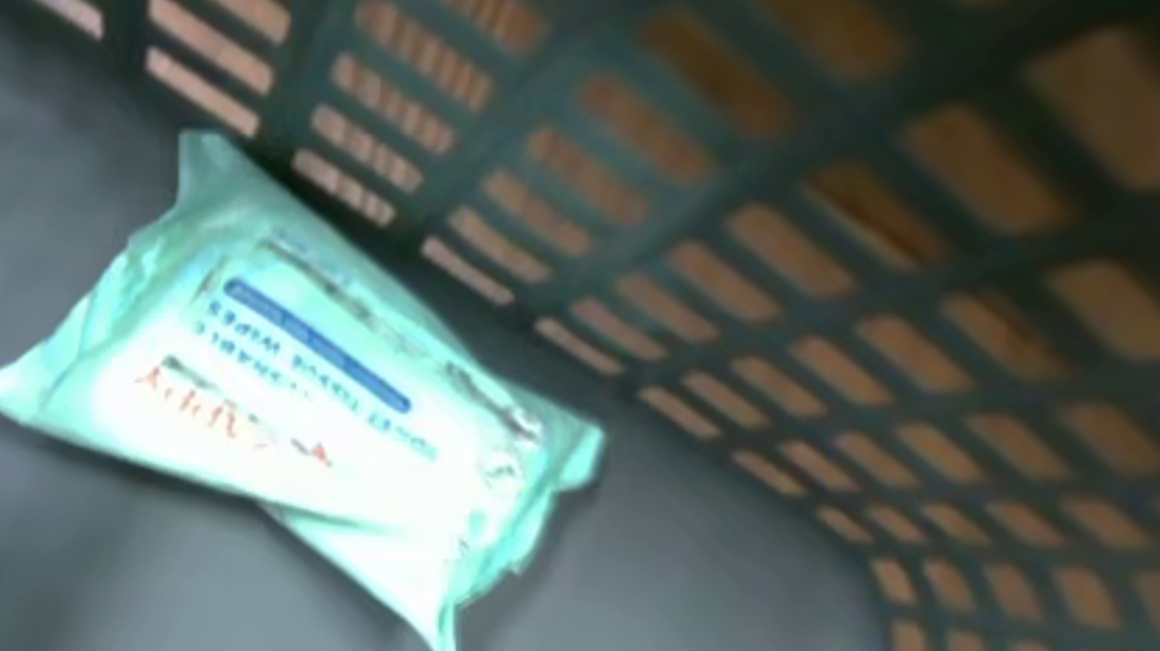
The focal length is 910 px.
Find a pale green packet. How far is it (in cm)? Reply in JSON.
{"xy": [247, 364], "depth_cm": 20.4}
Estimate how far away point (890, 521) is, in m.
0.27
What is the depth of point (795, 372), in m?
0.21
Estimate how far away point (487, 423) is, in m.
0.23
